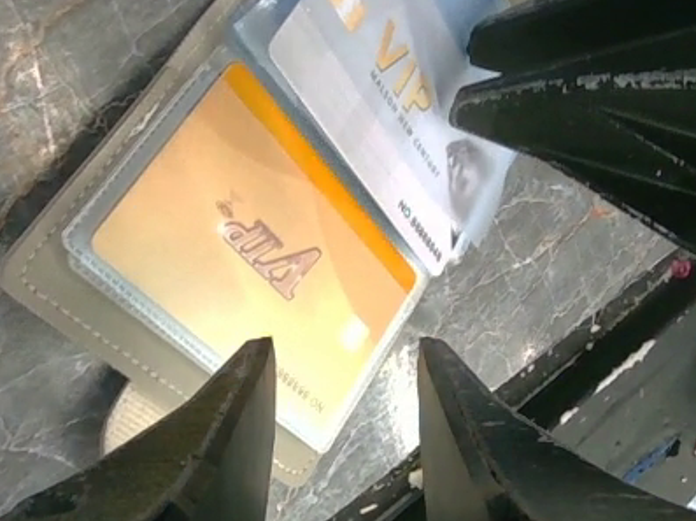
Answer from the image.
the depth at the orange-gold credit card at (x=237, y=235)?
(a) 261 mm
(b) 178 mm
(b) 178 mm
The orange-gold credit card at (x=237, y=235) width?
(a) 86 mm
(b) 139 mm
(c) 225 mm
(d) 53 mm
(d) 53 mm
